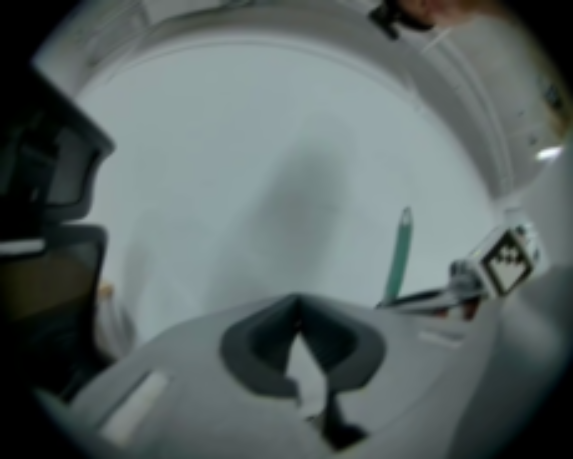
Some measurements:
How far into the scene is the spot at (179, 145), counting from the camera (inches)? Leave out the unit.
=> 12.3
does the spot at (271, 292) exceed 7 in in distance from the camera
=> yep
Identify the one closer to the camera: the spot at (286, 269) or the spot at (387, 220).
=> spot at (286, 269)
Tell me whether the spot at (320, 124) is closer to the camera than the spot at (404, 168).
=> yep
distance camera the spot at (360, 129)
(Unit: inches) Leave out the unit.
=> 17.2
